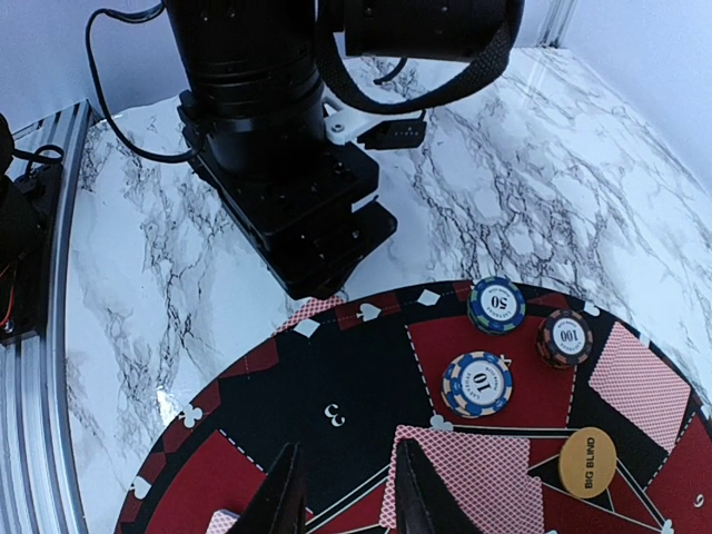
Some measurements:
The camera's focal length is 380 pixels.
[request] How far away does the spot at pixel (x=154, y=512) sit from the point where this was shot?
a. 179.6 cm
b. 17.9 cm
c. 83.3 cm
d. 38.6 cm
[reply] b
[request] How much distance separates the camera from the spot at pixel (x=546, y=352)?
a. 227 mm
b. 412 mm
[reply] a
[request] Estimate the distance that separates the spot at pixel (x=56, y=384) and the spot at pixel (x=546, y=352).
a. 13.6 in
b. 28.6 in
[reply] a
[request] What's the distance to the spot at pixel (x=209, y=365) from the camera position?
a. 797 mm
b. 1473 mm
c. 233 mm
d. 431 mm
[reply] c
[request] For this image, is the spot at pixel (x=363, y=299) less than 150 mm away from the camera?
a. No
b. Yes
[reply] a
